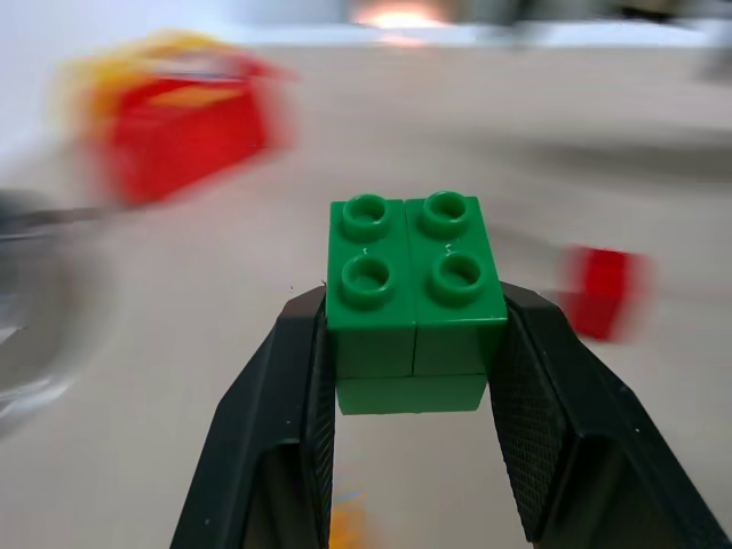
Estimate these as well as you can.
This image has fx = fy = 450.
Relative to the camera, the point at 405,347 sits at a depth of 8.1 cm.
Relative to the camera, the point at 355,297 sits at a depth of 7.6 cm.
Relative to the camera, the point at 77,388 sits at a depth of 28.2 cm.
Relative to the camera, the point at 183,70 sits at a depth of 43.1 cm.
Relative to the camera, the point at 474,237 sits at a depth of 8.7 cm.
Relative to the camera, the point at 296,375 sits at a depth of 6.5 cm.
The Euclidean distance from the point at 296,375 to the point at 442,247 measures 3.8 cm.
